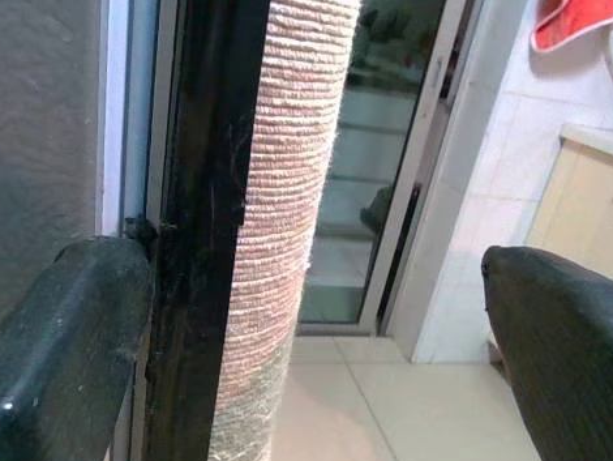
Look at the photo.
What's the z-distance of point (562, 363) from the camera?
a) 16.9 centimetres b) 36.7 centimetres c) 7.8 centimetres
c) 7.8 centimetres
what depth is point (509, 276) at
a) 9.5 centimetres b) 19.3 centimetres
a) 9.5 centimetres
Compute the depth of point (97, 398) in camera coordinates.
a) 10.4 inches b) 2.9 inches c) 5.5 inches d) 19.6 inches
b) 2.9 inches
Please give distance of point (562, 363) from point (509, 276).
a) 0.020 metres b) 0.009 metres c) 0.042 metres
a) 0.020 metres
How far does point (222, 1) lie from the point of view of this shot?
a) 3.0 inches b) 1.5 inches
a) 3.0 inches
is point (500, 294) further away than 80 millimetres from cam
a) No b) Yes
b) Yes
